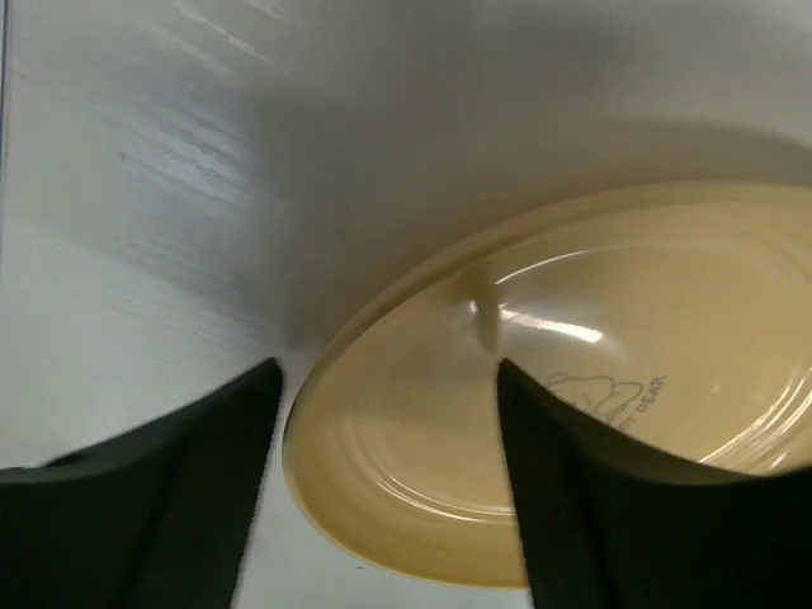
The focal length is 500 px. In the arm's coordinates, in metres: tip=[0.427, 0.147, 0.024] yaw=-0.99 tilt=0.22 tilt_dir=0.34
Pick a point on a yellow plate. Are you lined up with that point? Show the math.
Yellow plate: at (655, 303)
Going straight down, the gripper lands at: (385, 357)
Gap right in the image ≈ 0.081 m
Gap up in the image ≈ 0.015 m
Image right, in the arm's axes = (cos(yaw), sin(yaw)) = (cos(-0.99), sin(-0.99)) = (0.549, -0.836)
Image up, in the arm's axes = (-sin(yaw), cos(yaw)) = (0.836, 0.549)
Move = gap right × image right + gap up × image up = 0.081 × (0.549, -0.836) + 0.015 × (0.836, 0.549) = (0.057, -0.059) m
Goal = tip + move = (0.427, 0.147) + (0.057, -0.059) = (0.484, 0.088) m
Distance to move = √(0.057² + (-0.059)²) = 0.082 m
Lined up (within 0.02 m)? 0.082 ≥ 0.02, so no
